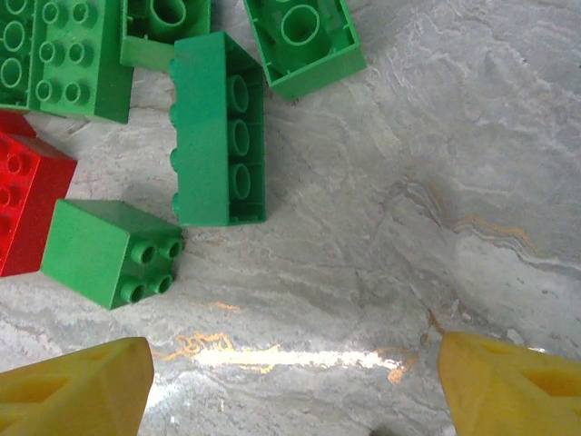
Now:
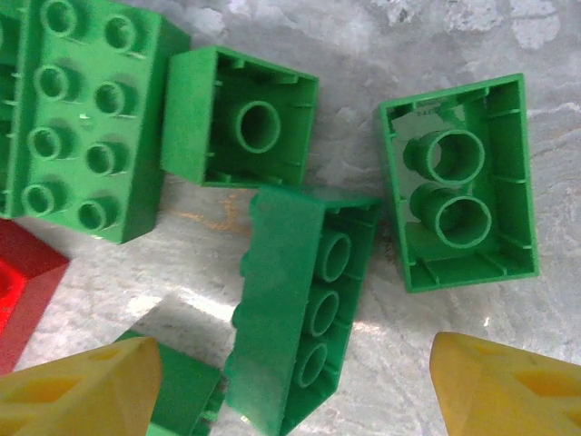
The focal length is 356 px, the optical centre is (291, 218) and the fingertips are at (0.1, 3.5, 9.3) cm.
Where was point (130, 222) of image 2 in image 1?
[102, 102]
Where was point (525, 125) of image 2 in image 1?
out of view
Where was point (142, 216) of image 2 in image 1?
[114, 104]
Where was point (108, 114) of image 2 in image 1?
[80, 22]
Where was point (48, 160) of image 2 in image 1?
[49, 63]
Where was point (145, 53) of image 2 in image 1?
out of view
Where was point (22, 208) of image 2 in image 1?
[36, 102]
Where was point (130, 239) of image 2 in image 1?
[107, 123]
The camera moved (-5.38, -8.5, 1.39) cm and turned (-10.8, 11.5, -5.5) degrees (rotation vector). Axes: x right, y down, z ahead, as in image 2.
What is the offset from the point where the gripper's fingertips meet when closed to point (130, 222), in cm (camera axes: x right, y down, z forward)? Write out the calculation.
Same point in image 1: (102, 102)
Lens distortion: small
With the camera's turn undone = (102, 102) rotated by (10.8, -11.5, 5.5) degrees = (-9, -30)
Shift in y = -30 - 222 = -252 px
Pixels from centre = -30 - 218 = -248 px
Depth = (focal length * move down - pixels from centre * move ahead) / shift = (356 * (-8.5) - (-248) * 1.39) / (-252) = (-3026 - (-344.72)) / (-252) = -2681.28 / (-252) = 10.6 cm
Right of the camera = (x - centre x) * depth / focal length = (130 - 291) * 10.6 / 356 = -4.8 cm
Down from the camera = (y - centre y) * depth / focal length = (222 - 218) * 10.6 / 356 = 0.1 cm
Offset = (right, down, depth) - fingertips = (-4.8, 0.1, 10.6) - (0.1, 3.5, 9.3) = (-4.9, -3.4, 1.3) cm
Between the fingers? no
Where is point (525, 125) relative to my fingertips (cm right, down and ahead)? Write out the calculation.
Same point in image 1: out of view, so can't triangulate
Depth ≈ 7.9 cm
Right of the camera = (x - centre x) * depth / focal length = (525 - 291) * 7.9 / 356 = 5.2 cm
Down from the camera = (y - centre y) * depth / focal length = (125 - 218) * 7.9 / 356 = -2.1 cm
Offset = (right, down, depth) - fingertips = (5.2, -2.1, 7.9) - (0.1, 3.5, 9.3) = (5.1, -5.6, -1.4) cm
Between the fingers? no
